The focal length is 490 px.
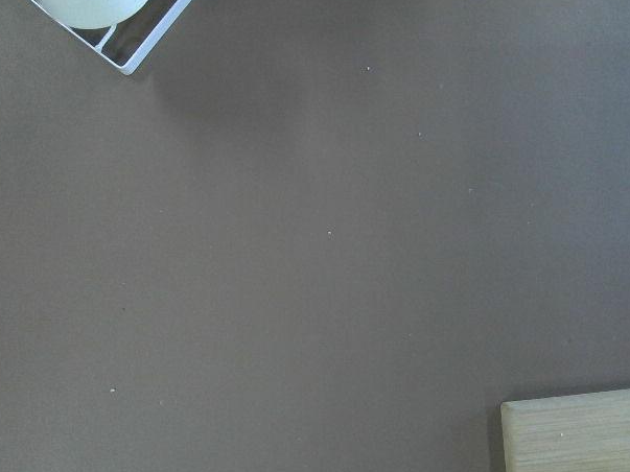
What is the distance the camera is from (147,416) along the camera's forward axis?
367 millimetres

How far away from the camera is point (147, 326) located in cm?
37.0

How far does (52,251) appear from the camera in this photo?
0.369 m

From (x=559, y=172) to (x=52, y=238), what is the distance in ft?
1.307

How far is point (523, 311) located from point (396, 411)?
12.8cm

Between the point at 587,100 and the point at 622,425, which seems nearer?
the point at 622,425

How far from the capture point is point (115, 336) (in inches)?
14.51

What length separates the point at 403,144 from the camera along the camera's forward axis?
1.260ft

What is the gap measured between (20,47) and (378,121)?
11.08 inches

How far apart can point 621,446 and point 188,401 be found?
1.091 feet

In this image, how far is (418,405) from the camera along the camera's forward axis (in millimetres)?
376

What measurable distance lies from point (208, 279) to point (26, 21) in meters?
0.243

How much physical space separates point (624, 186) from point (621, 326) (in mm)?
113

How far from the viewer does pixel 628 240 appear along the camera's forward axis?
38.9 cm

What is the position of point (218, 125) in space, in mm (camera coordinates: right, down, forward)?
(-74, -85, 379)

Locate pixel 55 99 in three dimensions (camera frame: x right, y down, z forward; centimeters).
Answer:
(-19.8, -10.4, 37.4)

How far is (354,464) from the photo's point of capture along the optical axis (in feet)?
1.221

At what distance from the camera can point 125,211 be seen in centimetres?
37.3

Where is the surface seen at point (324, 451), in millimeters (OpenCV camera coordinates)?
(7, 166, 371)
